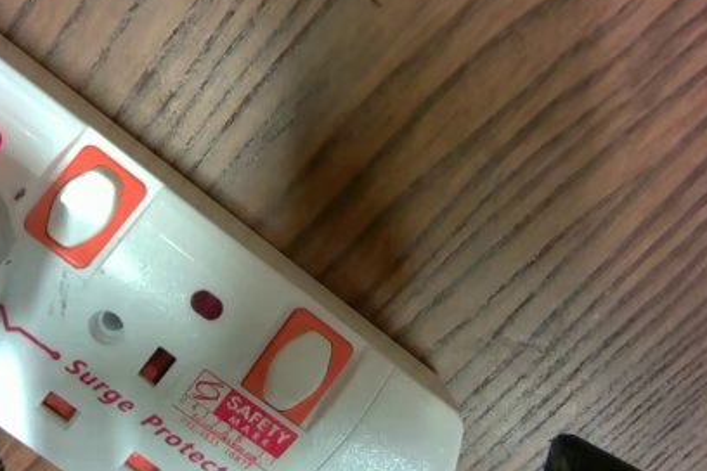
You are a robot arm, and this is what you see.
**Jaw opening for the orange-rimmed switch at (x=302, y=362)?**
0.6 in

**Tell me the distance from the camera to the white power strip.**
4.6 in

